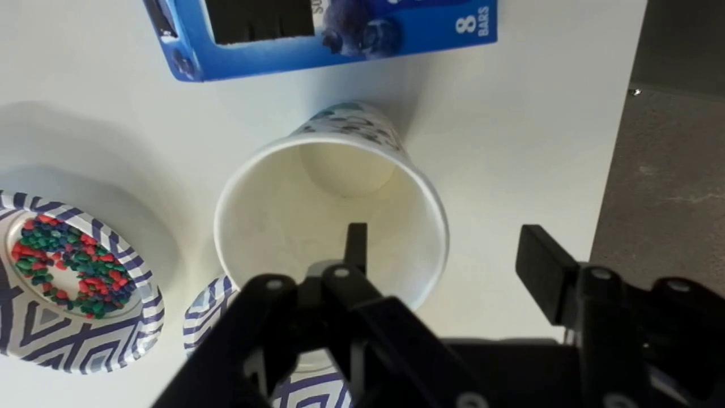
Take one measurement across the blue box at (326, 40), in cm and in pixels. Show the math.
Real span: about 16.1 cm
Endpoints: (160, 40), (495, 40)
Span in pixels = 495 - 160 = 335 px
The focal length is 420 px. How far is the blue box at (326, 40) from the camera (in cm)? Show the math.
Depth = focal length * real span / span in pixels = 420 * 16.1 / 335 = 20.2 cm
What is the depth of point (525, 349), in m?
0.093
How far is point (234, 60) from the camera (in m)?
0.197
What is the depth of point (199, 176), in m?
0.272
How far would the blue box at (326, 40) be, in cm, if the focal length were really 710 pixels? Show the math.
Depth = focal length * real span / span in pixels = 710 * 16.1 / 335 = 34.1 cm
